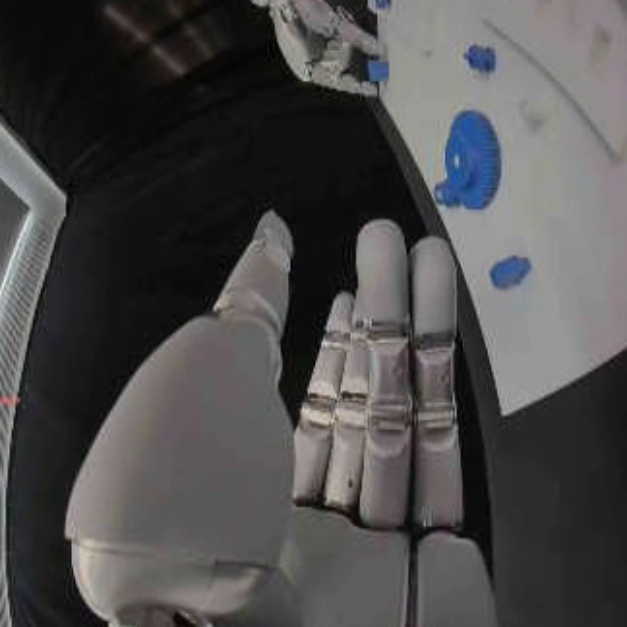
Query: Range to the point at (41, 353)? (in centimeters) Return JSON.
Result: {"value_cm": 75.7}
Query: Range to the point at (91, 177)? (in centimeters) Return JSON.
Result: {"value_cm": 117.7}
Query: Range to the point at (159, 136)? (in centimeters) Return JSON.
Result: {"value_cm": 124.2}
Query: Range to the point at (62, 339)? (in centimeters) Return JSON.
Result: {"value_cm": 77.7}
